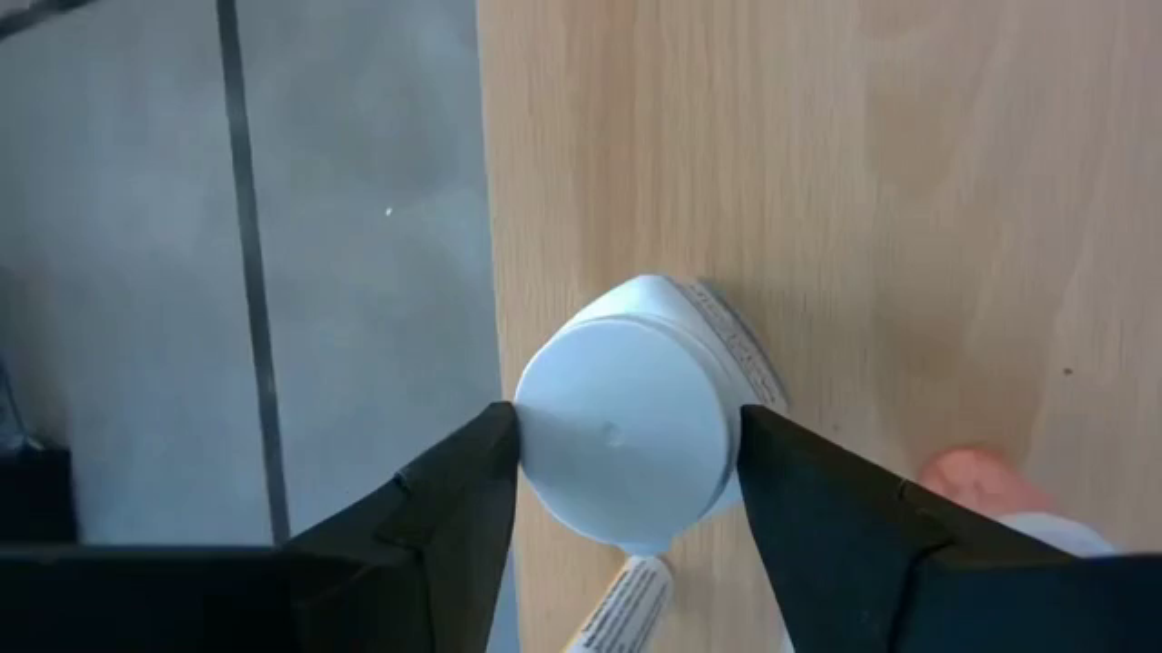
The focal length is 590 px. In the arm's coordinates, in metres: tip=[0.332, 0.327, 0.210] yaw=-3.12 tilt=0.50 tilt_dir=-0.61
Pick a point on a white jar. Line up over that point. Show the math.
White jar: at (625, 436)
Where the gripper would land: (639, 433)
Error right in the image ≈ 0.003 m
Error up in the image ≈ 0.003 m
Image right, in the arm's axes = (cos(yaw), sin(yaw)) = (cos(-3.12), sin(-3.12)) = (-1.000, -0.022)
Image up, in the arm's axes = (-sin(yaw), cos(yaw)) = (0.022, -1.000)
Move = error right × image right + error up × image up = 0.003 × (-1.000, -0.022) + 0.003 × (0.022, -1.000) = (-0.003, -0.003) m
Target = tip + move = (0.332, 0.327) + (-0.003, -0.003) = (0.329, 0.324) m
Length of the move = √((-0.003)² + (-0.003)²) = 0.004 m
Already lined up (within 0.02 m)? 0.004 < 0.02, so yes
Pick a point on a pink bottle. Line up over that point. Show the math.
Pink bottle: at (983, 488)
Where the gripper would land: (639, 433)
Error right in the image ≈ 0.067 m
Error up in the image ≈ -0.022 m
Image right, in the arm's axes = (cos(yaw), sin(yaw)) = (cos(-3.12), sin(-3.12)) = (-1.000, -0.022)
Image up, in the arm's axes = (-sin(yaw), cos(yaw)) = (0.022, -1.000)
Move = error right × image right + error up × image up = 0.067 × (-1.000, -0.022) + (-0.022) × (0.022, -1.000) = (-0.067, 0.021) m
Target = tip + move = (0.332, 0.327) + (-0.067, 0.021) = (0.265, 0.348) m
Length of the move = √((-0.067)² + 0.021²) = 0.070 m
Already lined up (within 0.02 m)? 0.070 ≥ 0.02, so no
